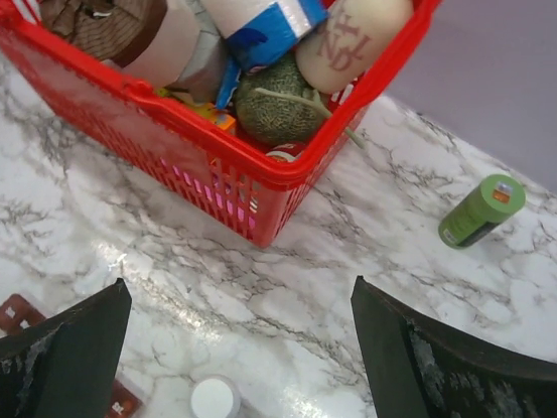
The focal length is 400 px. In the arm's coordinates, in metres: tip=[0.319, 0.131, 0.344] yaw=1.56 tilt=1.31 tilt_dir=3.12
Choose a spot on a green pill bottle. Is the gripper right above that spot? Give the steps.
Green pill bottle: at (498, 197)
Where the gripper would land: (243, 380)
Offset right in the picture: about 0.278 m
Offset up in the picture: about 0.175 m
Picture right, in the arm's axes = (cos(yaw), sin(yaw)) = (cos(1.56), sin(1.56)) = (0.011, 1.000)
Picture up, in the arm's axes = (-sin(yaw), cos(yaw)) = (-1.000, 0.011)
Move = offset right * picture right + offset up * picture up = 0.278 * (0.011, 1.000) + 0.175 * (-1.000, 0.011) = (-0.172, 0.280) m
Goal = tip + move = (0.319, 0.131) + (-0.172, 0.280) = (0.147, 0.411) m
Length of the move = sqrt((-0.172)^2 + 0.280^2) = 0.329 m
Lined up (within 0.02 m)? 0.329 >= 0.02, so no
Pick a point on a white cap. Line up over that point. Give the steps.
White cap: at (216, 399)
Where the gripper would land: (243, 380)
Offset right in the picture: about -0.024 m
Offset up in the picture: about -0.024 m
Picture right, in the arm's axes = (cos(yaw), sin(yaw)) = (cos(1.56), sin(1.56)) = (0.011, 1.000)
Picture up, in the arm's axes = (-sin(yaw), cos(yaw)) = (-1.000, 0.011)
Move = offset right * picture right + offset up * picture up = -0.024 * (0.011, 1.000) + (-0.024) * (-1.000, 0.011) = (0.024, -0.024) m
Goal = tip + move = (0.319, 0.131) + (0.024, -0.024) = (0.343, 0.107) m
Length of the move = sqrt(0.024^2 + (-0.024)^2) = 0.034 m
Lined up to begin with (within 0.02 m)? 0.034 >= 0.02, so no
